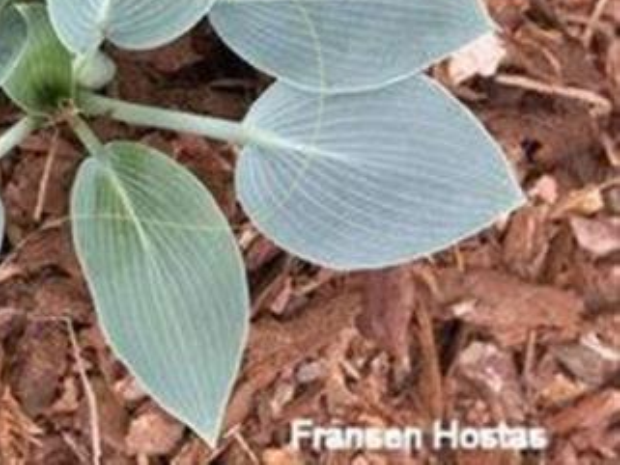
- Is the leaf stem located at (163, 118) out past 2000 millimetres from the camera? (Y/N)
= N.
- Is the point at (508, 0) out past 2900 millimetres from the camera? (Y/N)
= N.
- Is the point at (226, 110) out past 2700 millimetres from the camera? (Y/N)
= N.
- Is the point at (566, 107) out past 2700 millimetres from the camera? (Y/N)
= N.
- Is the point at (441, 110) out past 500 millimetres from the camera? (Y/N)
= Y.
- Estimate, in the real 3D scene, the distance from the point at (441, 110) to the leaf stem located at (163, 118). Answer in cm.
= 10.7
